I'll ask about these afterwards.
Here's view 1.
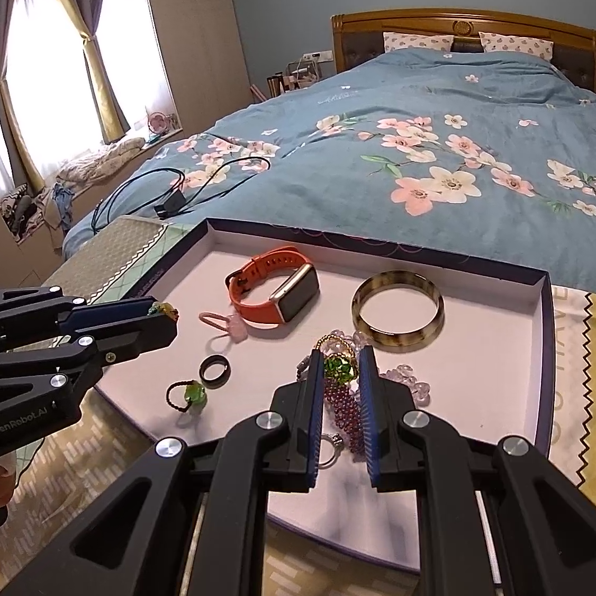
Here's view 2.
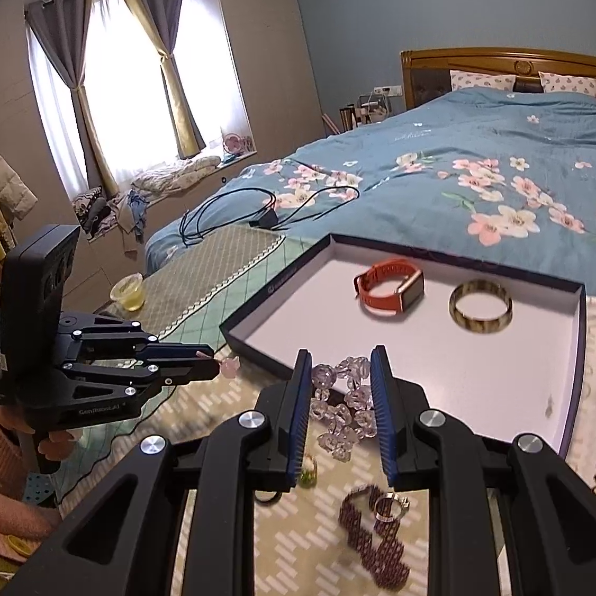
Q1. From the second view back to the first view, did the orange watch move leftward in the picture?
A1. yes

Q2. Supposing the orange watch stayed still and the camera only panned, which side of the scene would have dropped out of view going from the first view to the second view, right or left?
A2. right

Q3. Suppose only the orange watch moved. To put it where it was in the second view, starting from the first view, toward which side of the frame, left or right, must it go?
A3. right

